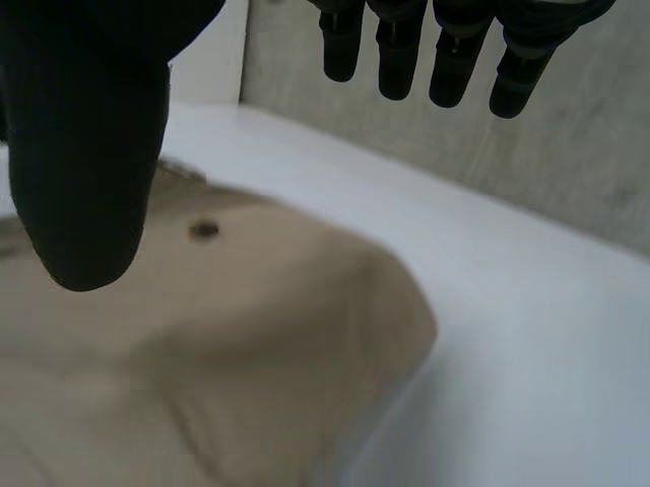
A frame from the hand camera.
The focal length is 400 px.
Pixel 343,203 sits 49 cm from the camera.
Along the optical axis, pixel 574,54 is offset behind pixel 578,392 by 27 cm.
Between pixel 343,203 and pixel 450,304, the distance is 20 cm.
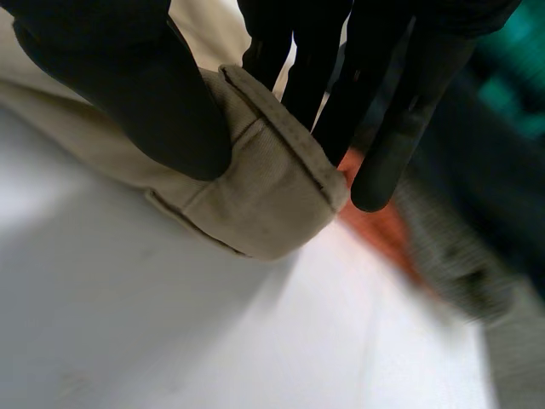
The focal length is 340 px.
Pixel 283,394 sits 16 cm from the camera.
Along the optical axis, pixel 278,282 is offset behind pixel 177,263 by 3 cm.
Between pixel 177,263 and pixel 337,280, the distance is 12 cm.
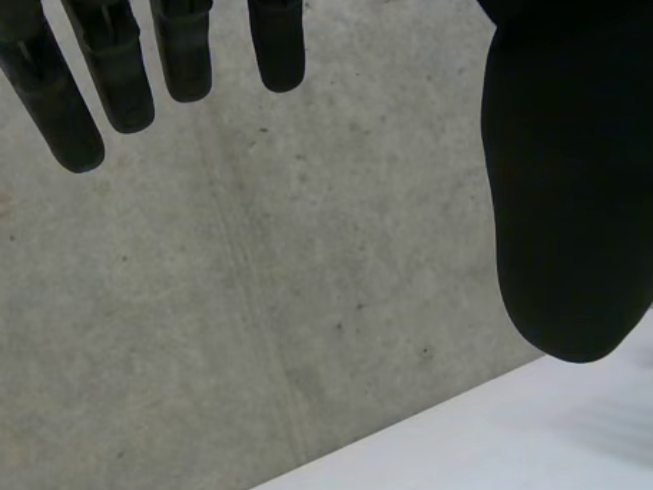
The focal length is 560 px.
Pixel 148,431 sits 64 cm from the camera.
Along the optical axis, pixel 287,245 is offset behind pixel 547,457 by 17 cm.
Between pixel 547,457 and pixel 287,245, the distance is 38 cm.
